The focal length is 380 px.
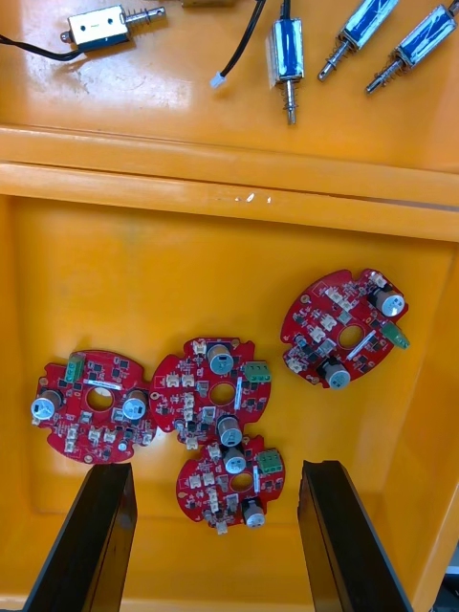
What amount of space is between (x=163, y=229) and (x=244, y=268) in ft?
0.20

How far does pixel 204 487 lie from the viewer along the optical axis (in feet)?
0.98

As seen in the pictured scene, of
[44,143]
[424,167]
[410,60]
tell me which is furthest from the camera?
[424,167]

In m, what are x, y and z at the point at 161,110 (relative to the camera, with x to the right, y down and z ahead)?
(-0.036, -0.113, 0.226)

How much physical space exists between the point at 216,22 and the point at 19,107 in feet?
0.41

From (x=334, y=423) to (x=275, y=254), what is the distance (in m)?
0.15

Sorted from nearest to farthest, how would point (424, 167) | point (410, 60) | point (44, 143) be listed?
1. point (44, 143)
2. point (410, 60)
3. point (424, 167)

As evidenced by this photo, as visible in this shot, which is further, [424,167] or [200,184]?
[424,167]

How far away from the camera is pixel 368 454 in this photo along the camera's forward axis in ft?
1.03

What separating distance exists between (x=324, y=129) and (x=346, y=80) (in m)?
0.03

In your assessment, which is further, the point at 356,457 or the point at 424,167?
the point at 356,457

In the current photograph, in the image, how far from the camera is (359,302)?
25.7 centimetres

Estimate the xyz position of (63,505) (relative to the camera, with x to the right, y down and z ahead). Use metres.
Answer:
(-0.135, 0.180, 0.320)

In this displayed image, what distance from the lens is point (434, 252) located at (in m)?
0.26

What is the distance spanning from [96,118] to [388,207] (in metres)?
0.18

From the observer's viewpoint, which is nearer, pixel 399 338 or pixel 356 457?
pixel 399 338

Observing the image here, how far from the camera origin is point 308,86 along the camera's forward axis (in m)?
0.22

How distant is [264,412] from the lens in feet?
0.97

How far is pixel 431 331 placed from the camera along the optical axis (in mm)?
278

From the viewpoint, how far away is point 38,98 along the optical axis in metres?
0.22

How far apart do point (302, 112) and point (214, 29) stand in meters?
0.07

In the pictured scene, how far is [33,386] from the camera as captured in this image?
0.926 ft

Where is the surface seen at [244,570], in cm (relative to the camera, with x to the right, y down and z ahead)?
(1.9, 21.6, 29.4)
